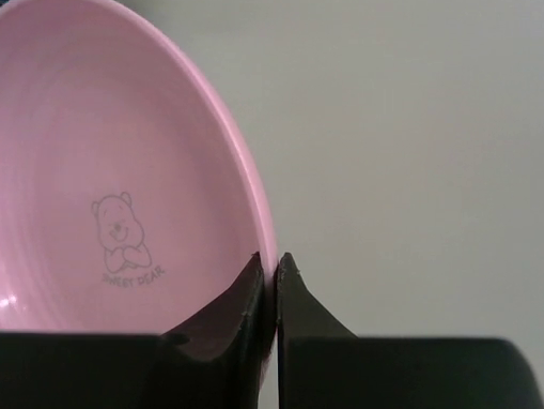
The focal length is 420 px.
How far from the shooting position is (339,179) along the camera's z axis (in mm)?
423

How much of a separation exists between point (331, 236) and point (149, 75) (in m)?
0.31

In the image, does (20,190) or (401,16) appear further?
(401,16)

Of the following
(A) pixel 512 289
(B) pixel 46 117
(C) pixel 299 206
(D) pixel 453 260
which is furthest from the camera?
(C) pixel 299 206

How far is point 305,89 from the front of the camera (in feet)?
1.42

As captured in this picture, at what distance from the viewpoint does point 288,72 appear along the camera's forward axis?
1.453 feet

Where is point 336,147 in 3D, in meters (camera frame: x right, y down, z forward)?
(0.065, -0.057, 0.419)

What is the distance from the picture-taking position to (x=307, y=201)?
0.46 metres

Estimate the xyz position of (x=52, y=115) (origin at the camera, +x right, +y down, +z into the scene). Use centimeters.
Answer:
(-10.5, -4.3, 20.5)

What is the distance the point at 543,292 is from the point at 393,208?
0.456 feet

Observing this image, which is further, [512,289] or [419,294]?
[419,294]

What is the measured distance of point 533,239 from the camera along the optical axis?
1.017 feet

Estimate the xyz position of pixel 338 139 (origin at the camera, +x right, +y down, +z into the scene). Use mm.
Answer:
(66, -64, 415)

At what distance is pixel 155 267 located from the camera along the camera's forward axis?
19.3cm

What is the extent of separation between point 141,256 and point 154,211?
2.4 centimetres

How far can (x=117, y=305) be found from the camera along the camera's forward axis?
8.22 inches

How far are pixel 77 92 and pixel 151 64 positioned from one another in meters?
0.06

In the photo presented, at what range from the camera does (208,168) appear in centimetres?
16.6

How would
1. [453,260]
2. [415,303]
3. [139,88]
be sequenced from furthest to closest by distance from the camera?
[415,303] > [453,260] > [139,88]

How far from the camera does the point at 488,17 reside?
30.5 centimetres

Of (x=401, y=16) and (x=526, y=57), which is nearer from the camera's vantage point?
(x=526, y=57)

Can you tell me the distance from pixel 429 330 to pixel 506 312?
2.94 inches

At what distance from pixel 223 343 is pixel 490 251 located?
32.4 cm
